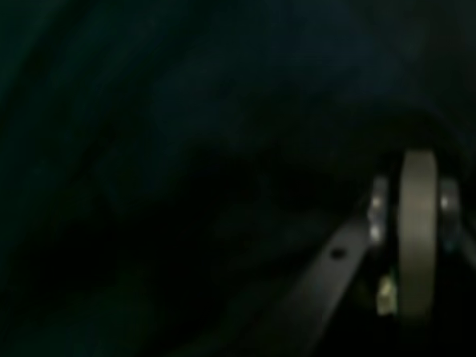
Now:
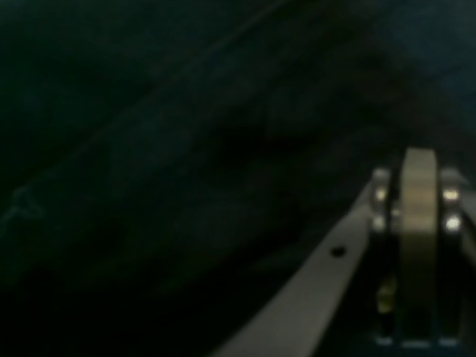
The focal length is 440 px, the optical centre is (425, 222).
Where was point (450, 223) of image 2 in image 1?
moved
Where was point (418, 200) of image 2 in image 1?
moved
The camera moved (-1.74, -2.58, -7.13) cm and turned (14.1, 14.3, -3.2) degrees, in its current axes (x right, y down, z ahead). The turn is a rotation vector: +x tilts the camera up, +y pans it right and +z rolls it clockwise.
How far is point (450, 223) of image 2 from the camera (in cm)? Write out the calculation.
Match in image 1: it moved, so can't triangulate
Estimated depth ≈ 9.4 cm
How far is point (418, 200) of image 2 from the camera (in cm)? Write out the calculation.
Match in image 1: it moved, so can't triangulate
Estimated depth ≈ 9.6 cm
